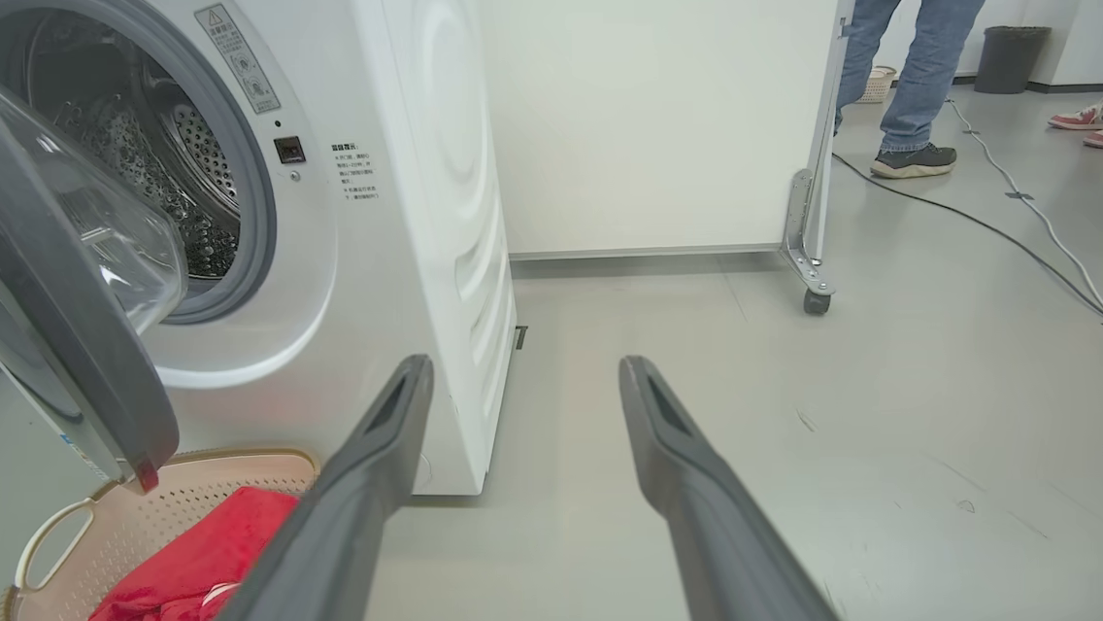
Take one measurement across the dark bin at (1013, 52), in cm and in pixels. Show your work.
Actual span ≈ 26.9 cm
Opposite edges: (1006, 94), (1018, 26)
Span in pixels = √((1018 - 1006)² + (94 - 26)²) = 69 px
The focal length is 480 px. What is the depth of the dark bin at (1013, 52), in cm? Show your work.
Distance from the camera = focal length · actual span / span in pixels = 480 · 26.9 / 69 = 187.1 cm
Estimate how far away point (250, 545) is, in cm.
50.5
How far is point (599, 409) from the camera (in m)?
0.756
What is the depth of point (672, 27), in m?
0.757
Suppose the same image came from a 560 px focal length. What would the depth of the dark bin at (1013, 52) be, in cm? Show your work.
Distance from the camera = focal length · actual span / span in pixels = 560 · 26.9 / 69 = 218.3 cm
